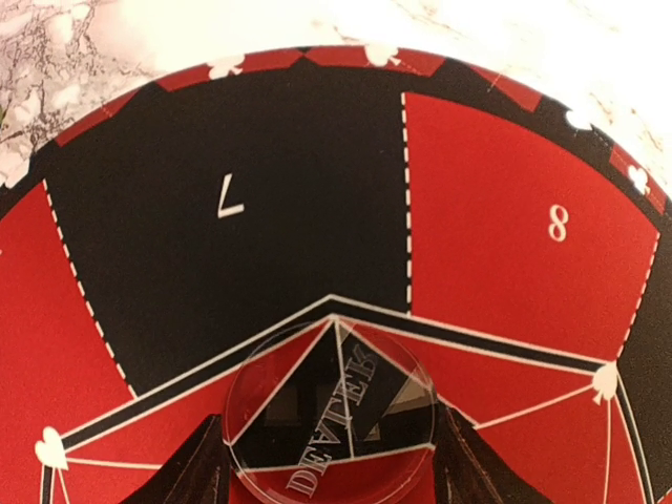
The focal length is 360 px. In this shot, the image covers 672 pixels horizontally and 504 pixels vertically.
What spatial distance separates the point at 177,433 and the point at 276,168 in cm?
8.8

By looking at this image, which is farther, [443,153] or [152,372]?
[443,153]

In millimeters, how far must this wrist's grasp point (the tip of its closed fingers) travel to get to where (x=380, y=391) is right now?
18

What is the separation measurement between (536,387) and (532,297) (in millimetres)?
31

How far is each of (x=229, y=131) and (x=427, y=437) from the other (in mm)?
115

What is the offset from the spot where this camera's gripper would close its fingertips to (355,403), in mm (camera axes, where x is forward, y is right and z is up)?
(1, 7, 9)

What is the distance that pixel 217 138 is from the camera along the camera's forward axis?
114mm

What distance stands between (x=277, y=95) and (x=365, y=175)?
43mm

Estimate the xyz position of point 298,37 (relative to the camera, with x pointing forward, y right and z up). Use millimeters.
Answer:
(128, -12, 85)

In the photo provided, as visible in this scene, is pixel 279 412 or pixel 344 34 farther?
pixel 344 34

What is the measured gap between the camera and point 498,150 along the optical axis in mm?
120

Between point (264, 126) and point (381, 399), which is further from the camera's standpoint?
point (264, 126)

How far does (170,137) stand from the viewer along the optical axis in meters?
0.113

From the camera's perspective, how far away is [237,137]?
0.376 feet

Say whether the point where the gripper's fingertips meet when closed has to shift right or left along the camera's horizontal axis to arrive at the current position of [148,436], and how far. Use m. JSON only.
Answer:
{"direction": "left", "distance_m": 0.057}

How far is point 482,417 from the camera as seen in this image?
3.93 inches

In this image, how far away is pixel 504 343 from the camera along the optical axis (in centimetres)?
10.5

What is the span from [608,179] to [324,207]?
124mm

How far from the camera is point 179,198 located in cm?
10.9

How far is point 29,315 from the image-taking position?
97 millimetres

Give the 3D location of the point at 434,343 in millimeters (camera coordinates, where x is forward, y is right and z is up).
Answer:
(104, 32, -28)

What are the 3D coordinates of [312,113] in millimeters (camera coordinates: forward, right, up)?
(118, -5, 46)

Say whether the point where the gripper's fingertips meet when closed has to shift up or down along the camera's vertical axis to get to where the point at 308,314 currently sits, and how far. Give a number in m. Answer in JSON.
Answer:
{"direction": "up", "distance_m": 0.033}

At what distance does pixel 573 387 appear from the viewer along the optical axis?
4.05 inches

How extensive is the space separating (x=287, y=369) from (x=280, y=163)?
0.207ft
